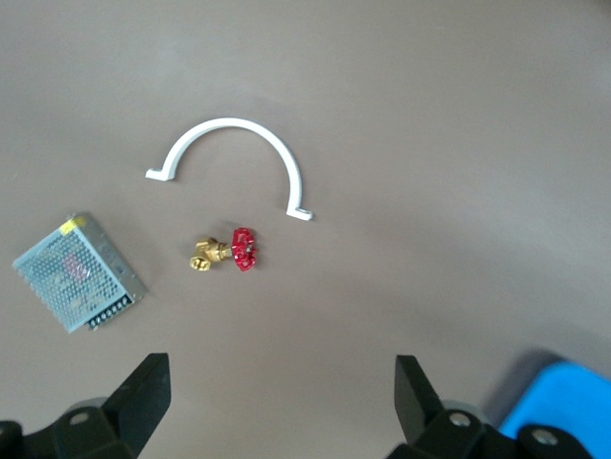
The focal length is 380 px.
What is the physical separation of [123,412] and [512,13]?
0.508 m

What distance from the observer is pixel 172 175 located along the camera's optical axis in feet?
1.520

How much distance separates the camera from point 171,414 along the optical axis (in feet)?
1.758

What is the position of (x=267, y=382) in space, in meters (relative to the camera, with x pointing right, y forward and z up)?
(-0.051, 0.518, -0.208)

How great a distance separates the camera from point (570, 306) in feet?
1.568

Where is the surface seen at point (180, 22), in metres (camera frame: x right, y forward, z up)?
(-0.144, 0.437, 0.238)

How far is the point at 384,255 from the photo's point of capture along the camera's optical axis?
477mm

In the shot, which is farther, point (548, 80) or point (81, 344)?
point (81, 344)

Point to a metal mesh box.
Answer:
[79,271]

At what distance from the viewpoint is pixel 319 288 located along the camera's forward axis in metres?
0.489

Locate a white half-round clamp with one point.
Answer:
(233, 123)

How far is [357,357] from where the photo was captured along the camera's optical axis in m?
0.505

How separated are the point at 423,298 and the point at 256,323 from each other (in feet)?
0.719

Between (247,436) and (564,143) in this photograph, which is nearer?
(564,143)

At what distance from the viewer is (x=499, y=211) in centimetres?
46.0

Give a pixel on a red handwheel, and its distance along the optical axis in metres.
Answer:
[244,249], 0.443 metres

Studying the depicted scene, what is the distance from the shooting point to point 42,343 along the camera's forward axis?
0.525m

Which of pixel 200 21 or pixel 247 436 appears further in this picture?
pixel 247 436

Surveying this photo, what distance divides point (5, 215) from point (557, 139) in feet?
2.260

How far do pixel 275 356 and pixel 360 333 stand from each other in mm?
118
